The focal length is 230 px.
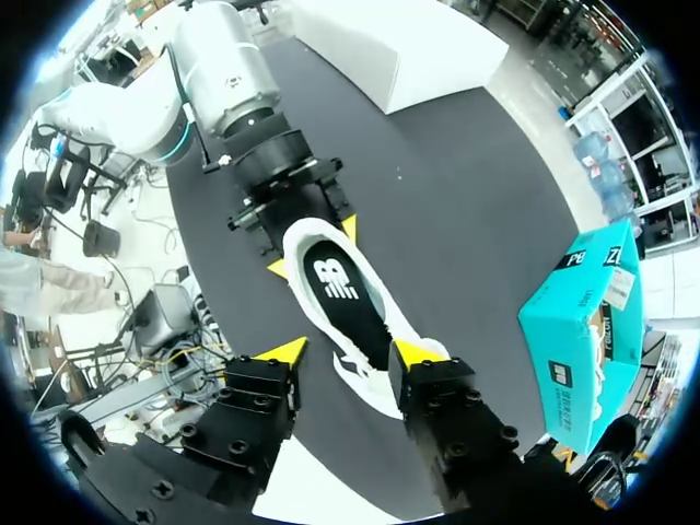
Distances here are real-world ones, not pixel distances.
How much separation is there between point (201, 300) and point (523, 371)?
44.98 inches

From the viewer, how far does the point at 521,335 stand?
0.996ft

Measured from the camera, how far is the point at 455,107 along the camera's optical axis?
35.4 centimetres

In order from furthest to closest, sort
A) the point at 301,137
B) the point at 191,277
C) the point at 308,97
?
1. the point at 191,277
2. the point at 308,97
3. the point at 301,137

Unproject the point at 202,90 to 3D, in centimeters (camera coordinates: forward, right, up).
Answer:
(15.2, -15.0, 16.9)

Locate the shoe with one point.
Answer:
[376,388]

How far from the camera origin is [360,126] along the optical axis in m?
0.34

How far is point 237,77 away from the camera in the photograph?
0.15 m

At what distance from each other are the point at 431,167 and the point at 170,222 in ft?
4.68

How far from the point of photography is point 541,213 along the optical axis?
0.33m

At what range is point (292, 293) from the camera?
0.30m

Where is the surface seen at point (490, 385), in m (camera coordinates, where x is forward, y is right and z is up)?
(0.292, 0.235, -0.215)

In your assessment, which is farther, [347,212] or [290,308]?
[290,308]

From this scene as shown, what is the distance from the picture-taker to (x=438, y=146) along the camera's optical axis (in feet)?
1.11

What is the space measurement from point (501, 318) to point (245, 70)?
474mm

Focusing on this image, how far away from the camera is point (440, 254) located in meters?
0.32

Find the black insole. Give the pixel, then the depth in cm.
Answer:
(334, 278), 26.8 cm

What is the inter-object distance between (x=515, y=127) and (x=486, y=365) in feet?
1.62

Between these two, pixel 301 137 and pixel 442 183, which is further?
pixel 442 183
